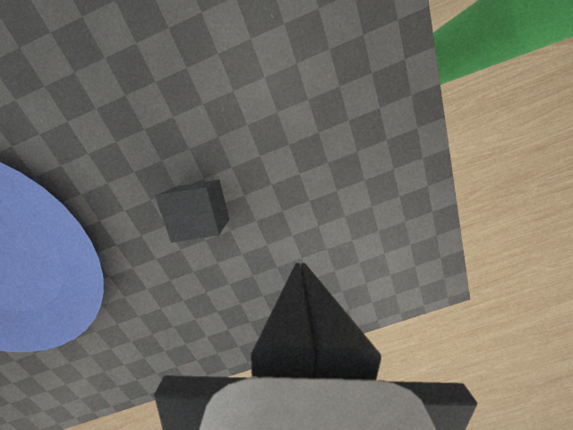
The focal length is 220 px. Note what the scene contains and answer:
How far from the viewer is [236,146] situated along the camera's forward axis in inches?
8.61

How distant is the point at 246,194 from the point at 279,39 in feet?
0.47

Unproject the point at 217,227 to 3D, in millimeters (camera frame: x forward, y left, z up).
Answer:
(197, 62, -11)

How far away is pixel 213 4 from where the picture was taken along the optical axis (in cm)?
18.3

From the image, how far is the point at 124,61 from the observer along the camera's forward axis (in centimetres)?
19.4

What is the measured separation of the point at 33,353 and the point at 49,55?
35.9 centimetres

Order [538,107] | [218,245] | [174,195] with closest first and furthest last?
[174,195] → [218,245] → [538,107]

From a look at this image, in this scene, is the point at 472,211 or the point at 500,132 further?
the point at 472,211

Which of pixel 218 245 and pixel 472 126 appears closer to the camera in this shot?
pixel 218 245

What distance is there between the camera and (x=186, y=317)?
28.0 cm

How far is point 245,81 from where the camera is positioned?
20.1 centimetres

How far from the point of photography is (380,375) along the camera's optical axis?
48.08 inches

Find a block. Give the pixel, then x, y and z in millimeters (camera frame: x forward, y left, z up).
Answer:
[193, 210], at (191, 81, 4)

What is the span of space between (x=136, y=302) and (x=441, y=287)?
0.38 meters

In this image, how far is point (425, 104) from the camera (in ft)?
0.70

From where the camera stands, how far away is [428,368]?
47.90 inches

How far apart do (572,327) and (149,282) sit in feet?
6.46

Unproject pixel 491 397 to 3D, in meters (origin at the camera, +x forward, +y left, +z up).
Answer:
(1.308, -1.225, -1.086)
